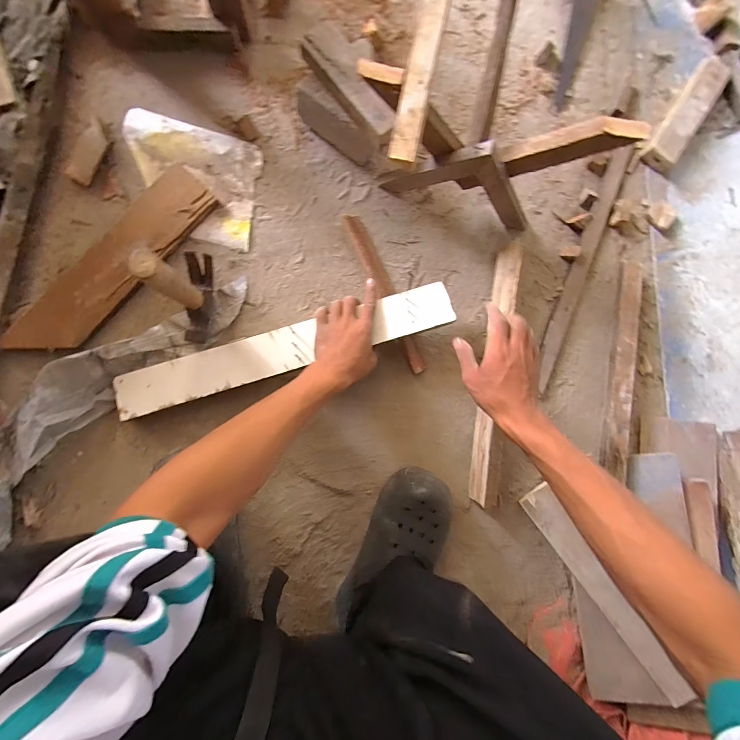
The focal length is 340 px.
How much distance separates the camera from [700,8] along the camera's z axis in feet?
2.05

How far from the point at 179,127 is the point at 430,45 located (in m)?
0.39

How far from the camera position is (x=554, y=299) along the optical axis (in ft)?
1.96

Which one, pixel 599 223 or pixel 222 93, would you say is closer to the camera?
pixel 222 93

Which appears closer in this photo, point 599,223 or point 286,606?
point 286,606

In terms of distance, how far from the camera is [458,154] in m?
0.47

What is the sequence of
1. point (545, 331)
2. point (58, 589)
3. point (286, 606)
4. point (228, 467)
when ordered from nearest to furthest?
1. point (58, 589)
2. point (228, 467)
3. point (286, 606)
4. point (545, 331)

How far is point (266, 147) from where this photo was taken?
554 millimetres

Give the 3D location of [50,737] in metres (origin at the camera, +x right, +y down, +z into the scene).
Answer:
(-0.135, 0.156, 0.145)

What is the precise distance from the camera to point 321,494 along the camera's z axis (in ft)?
1.78

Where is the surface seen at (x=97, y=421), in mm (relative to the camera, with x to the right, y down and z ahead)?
(-400, 76, 501)

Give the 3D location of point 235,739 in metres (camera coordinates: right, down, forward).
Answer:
(-0.106, 0.289, 0.267)

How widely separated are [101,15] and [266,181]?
32.1cm

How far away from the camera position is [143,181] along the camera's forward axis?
20.90 inches

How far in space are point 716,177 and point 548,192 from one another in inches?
13.02

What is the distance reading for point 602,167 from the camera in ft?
2.01

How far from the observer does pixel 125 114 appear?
20.61 inches

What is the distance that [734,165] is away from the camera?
637 mm

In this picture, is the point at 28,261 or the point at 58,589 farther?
the point at 28,261

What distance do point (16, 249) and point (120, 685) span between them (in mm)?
596

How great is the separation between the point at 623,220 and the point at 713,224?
7.55 inches

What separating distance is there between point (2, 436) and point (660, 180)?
1151 millimetres

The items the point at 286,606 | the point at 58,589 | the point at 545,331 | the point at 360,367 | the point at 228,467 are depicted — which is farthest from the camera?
the point at 545,331
